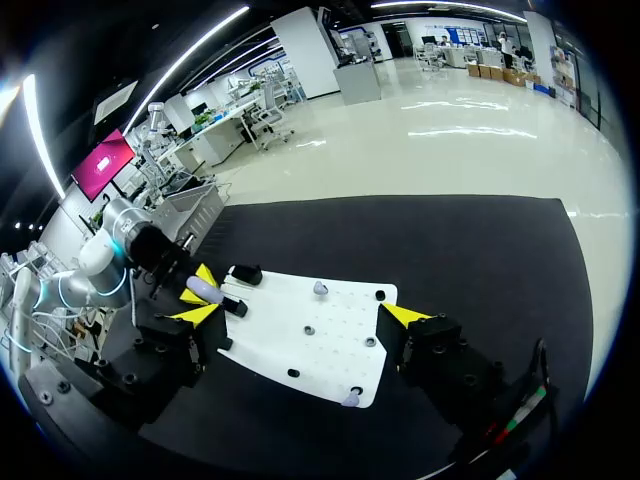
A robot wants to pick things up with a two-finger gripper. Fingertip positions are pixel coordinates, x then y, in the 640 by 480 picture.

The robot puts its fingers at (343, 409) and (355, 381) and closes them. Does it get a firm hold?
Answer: Yes

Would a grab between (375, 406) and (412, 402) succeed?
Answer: No

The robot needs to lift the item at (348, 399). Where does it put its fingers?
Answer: [[336, 394], [372, 395]]

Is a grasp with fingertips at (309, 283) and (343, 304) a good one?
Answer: Yes

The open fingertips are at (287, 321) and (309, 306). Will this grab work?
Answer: No

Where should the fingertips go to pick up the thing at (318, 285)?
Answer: [[313, 303], [335, 287]]

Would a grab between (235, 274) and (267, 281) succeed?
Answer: Yes

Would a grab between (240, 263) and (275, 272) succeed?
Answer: No

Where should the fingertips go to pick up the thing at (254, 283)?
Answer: [[232, 279], [268, 280]]

